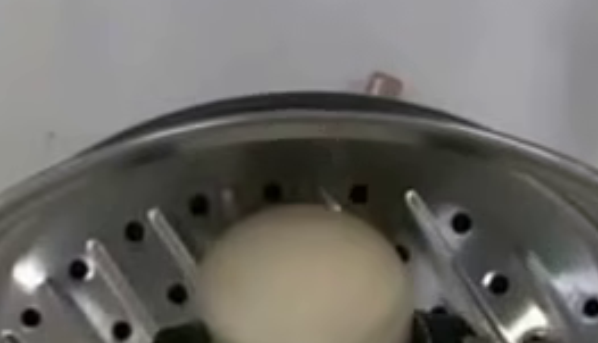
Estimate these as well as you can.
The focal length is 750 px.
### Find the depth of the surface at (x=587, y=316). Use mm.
267 mm.

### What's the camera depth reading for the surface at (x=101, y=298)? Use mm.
Roughly 252 mm from the viewpoint.

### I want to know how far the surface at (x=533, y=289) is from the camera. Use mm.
Its depth is about 268 mm.

